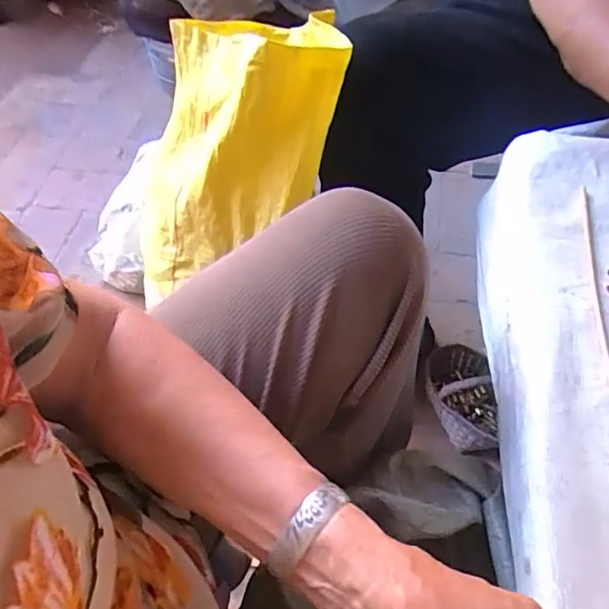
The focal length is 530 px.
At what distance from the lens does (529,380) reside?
0.405 m

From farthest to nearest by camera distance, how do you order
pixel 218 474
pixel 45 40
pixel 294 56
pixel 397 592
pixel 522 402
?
pixel 45 40 > pixel 294 56 > pixel 522 402 > pixel 218 474 > pixel 397 592

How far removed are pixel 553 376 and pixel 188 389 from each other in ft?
0.900

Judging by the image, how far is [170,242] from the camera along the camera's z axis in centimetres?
67.0

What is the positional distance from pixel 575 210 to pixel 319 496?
0.386 metres

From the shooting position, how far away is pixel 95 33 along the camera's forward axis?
1.427 meters

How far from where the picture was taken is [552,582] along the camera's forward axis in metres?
0.321

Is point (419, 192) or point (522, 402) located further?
point (419, 192)

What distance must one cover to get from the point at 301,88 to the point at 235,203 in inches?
6.18

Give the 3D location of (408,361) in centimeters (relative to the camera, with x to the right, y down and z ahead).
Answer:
(7.6, 4.1, 37.9)

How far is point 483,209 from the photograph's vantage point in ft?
1.879

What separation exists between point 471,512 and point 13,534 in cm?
33.4

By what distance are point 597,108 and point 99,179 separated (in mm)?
927

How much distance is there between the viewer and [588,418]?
0.376m

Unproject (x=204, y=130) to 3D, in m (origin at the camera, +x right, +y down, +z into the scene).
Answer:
(-0.107, -0.190, 0.587)

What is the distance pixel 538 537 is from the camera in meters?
0.341

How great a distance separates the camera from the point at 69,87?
4.306ft

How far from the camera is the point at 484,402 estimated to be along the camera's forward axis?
802 millimetres

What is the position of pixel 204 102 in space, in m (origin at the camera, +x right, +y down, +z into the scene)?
(-0.105, -0.215, 0.574)

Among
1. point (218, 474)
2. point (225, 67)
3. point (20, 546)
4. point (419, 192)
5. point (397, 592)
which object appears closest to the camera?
point (20, 546)

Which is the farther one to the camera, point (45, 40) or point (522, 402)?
point (45, 40)

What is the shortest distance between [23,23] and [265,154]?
1.346 m

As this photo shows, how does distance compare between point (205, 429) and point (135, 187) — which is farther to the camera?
point (135, 187)
